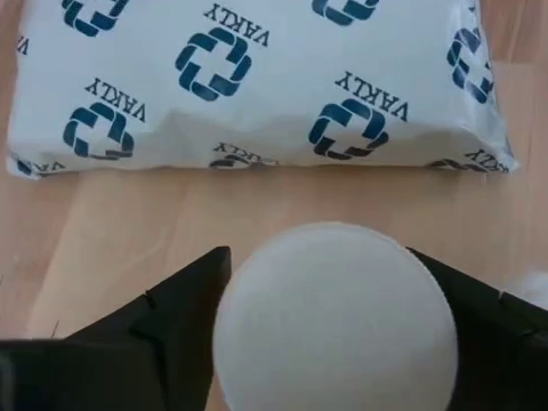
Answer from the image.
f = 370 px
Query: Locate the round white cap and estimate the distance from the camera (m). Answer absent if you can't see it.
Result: <335, 320>, 0.076 m
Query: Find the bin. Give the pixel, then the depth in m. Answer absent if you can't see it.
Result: absent
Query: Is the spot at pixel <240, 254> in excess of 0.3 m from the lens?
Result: No.
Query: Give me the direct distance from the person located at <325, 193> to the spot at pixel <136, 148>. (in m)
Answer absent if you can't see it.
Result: absent
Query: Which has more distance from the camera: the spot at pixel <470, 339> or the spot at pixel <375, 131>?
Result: spot at pixel <375, 131>
